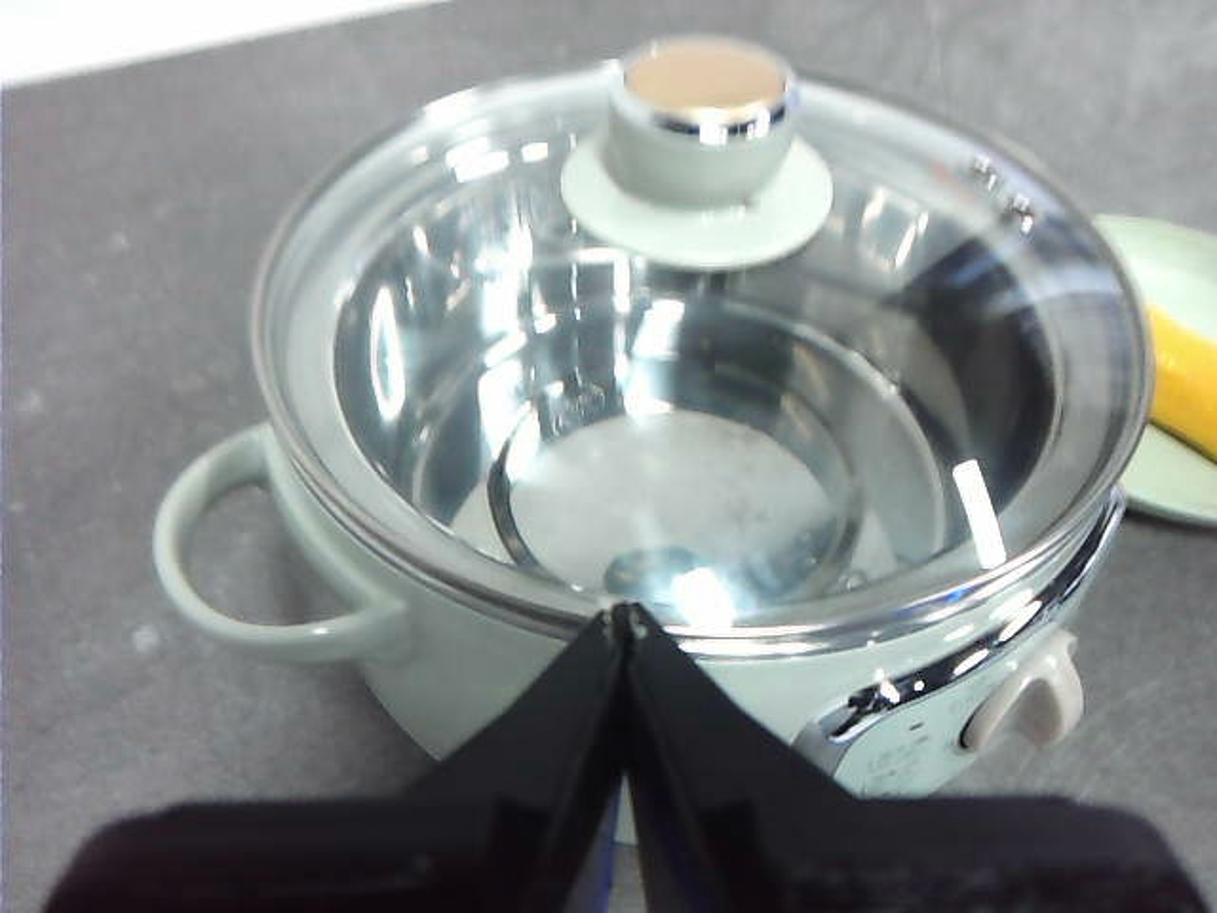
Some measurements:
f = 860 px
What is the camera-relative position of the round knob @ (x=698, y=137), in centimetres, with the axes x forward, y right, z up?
(19.3, 1.7, 7.1)
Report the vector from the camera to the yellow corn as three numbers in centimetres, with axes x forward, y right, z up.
(37.7, 24.4, 2.7)
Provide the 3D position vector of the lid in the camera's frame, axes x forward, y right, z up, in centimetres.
(34.7, 5.1, 4.2)
